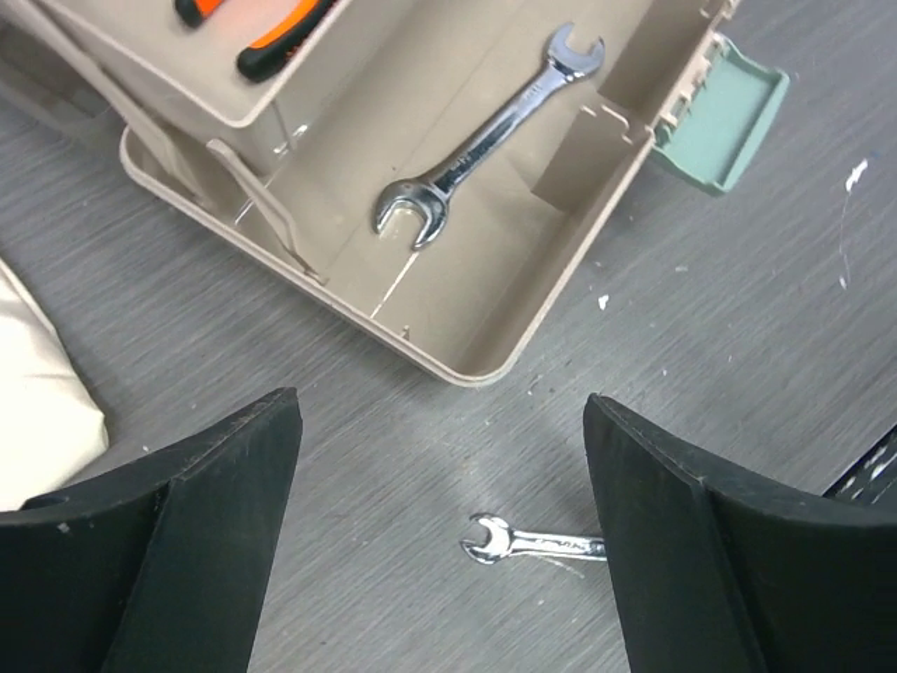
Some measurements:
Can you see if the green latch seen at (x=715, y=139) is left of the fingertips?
no
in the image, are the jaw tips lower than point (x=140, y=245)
Yes.
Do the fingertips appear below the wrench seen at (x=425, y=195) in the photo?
Yes.
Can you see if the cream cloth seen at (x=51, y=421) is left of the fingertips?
yes
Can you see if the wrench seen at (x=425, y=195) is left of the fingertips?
yes
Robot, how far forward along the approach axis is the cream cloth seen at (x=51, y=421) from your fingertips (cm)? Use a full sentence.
Measured along the approach axis, the fingertips are short of the cream cloth seen at (x=51, y=421) by 7.0 cm.
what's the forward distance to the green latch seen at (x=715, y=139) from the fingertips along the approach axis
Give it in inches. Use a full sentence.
The gripper's remaining advance to be level with the green latch seen at (x=715, y=139) is 7.8 in.
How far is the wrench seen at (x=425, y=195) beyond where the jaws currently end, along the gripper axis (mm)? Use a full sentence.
In the gripper's forward direction, the gap from the tips to the wrench seen at (x=425, y=195) measures 227 mm.
